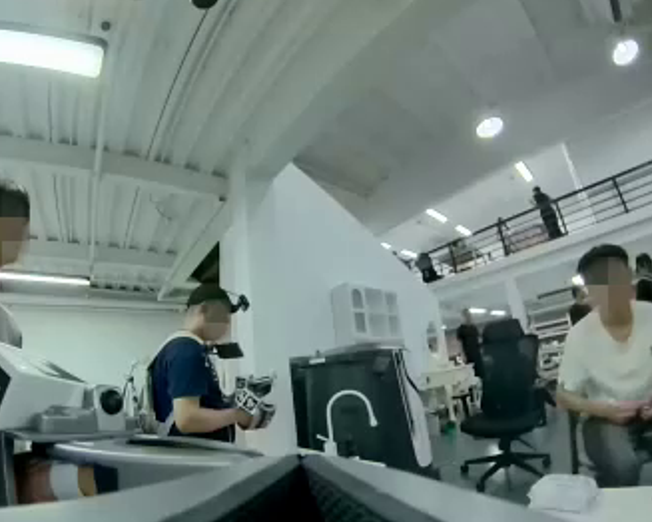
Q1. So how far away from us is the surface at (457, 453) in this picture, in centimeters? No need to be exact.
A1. 236 cm

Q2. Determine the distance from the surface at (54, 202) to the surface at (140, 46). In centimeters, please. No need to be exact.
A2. 180 cm

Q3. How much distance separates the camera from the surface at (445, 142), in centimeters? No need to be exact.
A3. 668 cm

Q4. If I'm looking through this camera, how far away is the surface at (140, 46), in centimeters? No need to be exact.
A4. 126 cm

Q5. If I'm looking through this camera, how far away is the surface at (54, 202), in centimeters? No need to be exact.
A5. 213 cm

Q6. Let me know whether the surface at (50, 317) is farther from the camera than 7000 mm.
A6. no

